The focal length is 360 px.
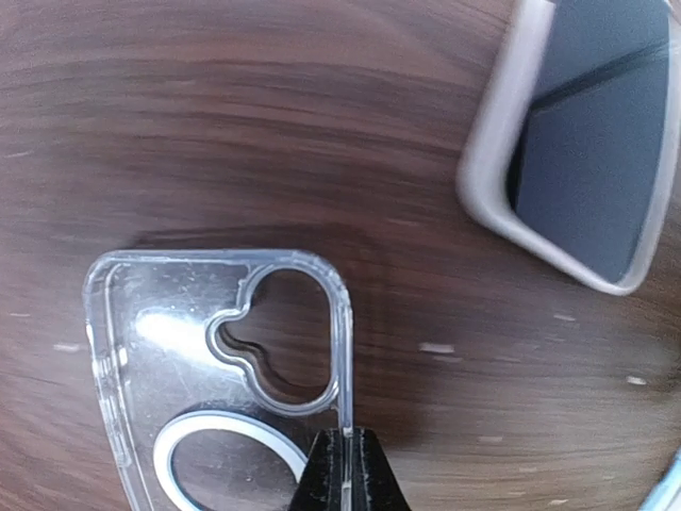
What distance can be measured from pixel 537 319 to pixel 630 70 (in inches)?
4.04

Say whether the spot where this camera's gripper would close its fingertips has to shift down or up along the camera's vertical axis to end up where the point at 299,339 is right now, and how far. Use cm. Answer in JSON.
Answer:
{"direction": "up", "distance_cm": 3.0}

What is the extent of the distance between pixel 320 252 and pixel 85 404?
0.098m

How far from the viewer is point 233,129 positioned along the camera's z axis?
0.095 m

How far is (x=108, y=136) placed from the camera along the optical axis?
91 millimetres

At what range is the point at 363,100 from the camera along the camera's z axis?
3.86 inches

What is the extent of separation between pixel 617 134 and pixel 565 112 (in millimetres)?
25

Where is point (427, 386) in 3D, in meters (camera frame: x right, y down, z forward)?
(0.025, 0.042, 0.105)

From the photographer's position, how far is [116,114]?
0.091 metres

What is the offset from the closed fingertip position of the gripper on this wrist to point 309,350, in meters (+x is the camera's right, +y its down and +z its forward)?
(-0.012, -0.027, 0.009)

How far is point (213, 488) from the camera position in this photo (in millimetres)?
101

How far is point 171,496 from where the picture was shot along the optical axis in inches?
3.83

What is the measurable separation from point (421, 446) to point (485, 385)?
29mm

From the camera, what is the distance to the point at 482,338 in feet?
0.348

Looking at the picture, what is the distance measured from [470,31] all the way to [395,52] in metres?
0.029

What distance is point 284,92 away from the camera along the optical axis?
0.314 ft

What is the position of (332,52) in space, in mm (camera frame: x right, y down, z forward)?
(-4, -60, 96)

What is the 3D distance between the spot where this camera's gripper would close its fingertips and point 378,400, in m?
0.017

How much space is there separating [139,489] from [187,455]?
0.099 feet

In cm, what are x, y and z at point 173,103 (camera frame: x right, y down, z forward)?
(-5.1, -4.4, 9.3)

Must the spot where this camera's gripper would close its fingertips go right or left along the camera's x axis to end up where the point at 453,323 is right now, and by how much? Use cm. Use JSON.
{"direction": "right", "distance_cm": 3.1}

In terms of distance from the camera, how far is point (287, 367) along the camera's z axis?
100 mm

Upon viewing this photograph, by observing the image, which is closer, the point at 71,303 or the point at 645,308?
the point at 71,303

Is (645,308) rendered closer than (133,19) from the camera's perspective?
No
